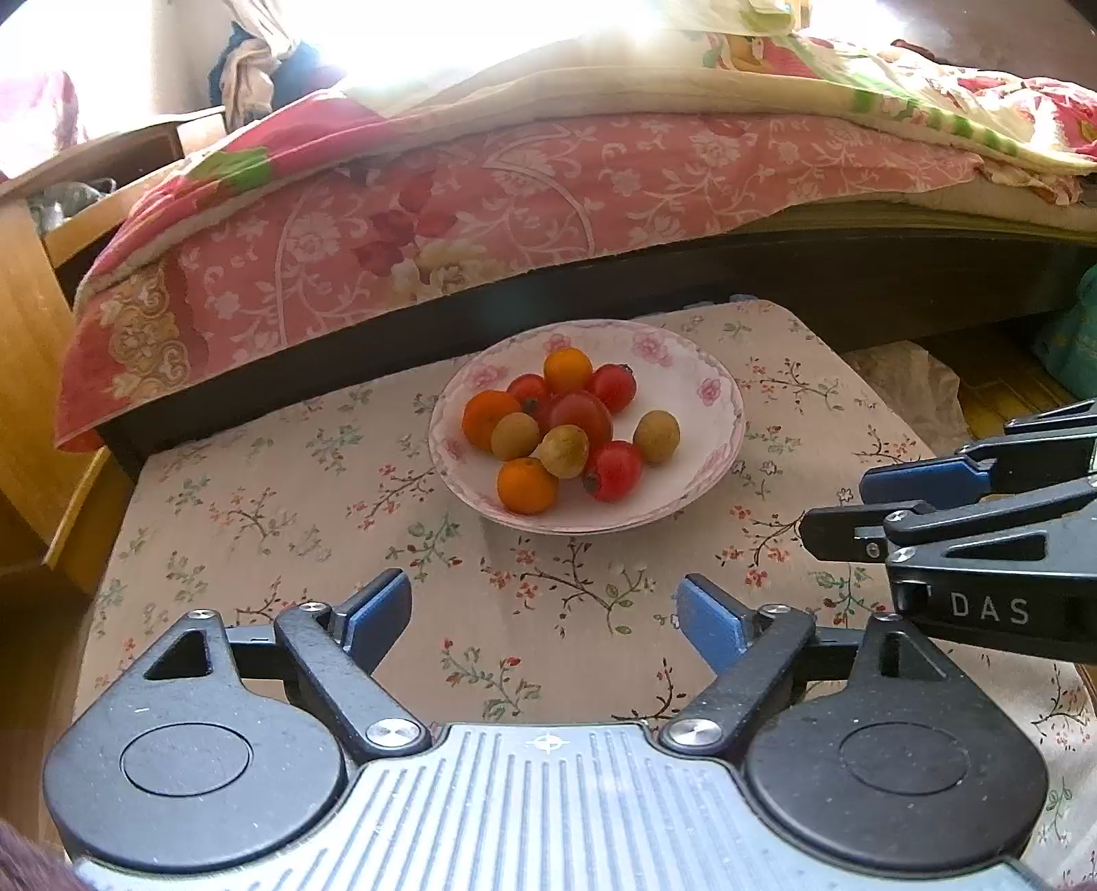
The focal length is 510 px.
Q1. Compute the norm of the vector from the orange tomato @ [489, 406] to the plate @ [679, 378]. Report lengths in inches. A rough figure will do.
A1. 5 in

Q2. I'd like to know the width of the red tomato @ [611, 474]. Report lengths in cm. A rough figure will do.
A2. 3 cm

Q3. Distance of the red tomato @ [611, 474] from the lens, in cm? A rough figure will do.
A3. 26 cm

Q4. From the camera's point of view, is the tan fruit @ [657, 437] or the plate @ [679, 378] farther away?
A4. The plate

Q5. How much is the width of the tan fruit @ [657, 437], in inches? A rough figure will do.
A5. 1 in

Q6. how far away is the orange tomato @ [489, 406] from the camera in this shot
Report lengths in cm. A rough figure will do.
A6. 29 cm

